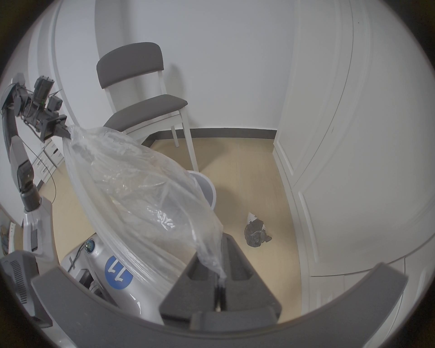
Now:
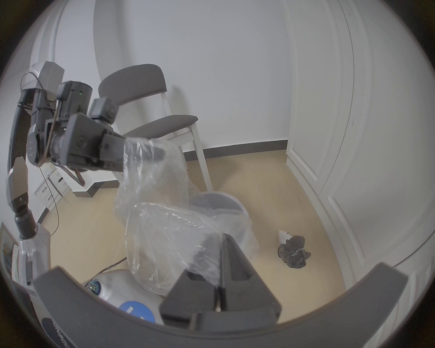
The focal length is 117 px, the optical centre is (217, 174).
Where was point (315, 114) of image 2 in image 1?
[302, 112]
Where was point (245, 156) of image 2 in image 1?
[234, 140]
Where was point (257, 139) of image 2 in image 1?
[249, 125]
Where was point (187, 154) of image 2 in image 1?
[179, 132]
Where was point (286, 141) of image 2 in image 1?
[275, 132]
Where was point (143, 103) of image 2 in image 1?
[141, 80]
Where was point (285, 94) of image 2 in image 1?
[283, 86]
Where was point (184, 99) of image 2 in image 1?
[180, 78]
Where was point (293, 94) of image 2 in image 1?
[288, 88]
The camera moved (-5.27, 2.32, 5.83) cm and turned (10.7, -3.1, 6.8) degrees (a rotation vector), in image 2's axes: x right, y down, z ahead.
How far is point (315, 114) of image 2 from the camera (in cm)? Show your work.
In image 1: (302, 112)
Lens distortion: too large to triangulate
Depth by eye ≈ 37.9 cm
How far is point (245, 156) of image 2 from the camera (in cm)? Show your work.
In image 1: (234, 140)
Lens distortion: small
Corrected for the turn = (234, 140) rotated by (-10.7, 3.1, -6.8) degrees = (237, 160)
Shift in x = 237 - 245 = -8 px, too small to triangulate
Depth by eye ≈ 95.2 cm
